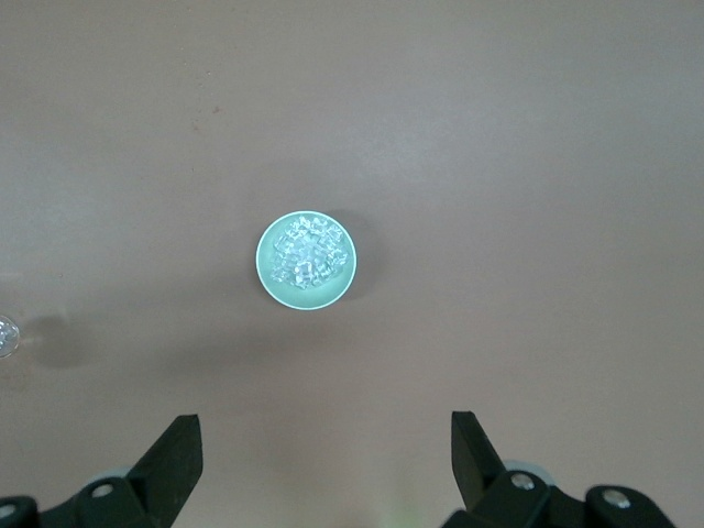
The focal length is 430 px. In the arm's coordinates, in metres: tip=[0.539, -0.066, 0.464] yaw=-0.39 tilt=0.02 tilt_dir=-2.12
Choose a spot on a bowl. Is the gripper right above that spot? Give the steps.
Bowl: at (272, 276)
Where the gripper would land: (344, 266)
Error right in the picture ≈ -0.101 m
Error up in the picture ≈ -0.013 m
Picture right, in the arm's axes = (cos(yaw), sin(yaw)) = (cos(-0.39), sin(-0.39)) = (0.925, -0.380)
Picture up, in the arm's axes = (-sin(yaw), cos(yaw)) = (0.380, 0.925)
Move = error right × picture right + error up × picture up = -0.101 × (0.925, -0.380) + (-0.013) × (0.380, 0.925) = (-0.098, 0.026) m
Goal = tip + move = (0.539, -0.066) + (-0.098, 0.026) = (0.441, -0.040) m
Distance to move = √((-0.098)² + 0.026²) = 0.101 m
Lined up (within 0.02 m)? 0.101 ≥ 0.02, so no
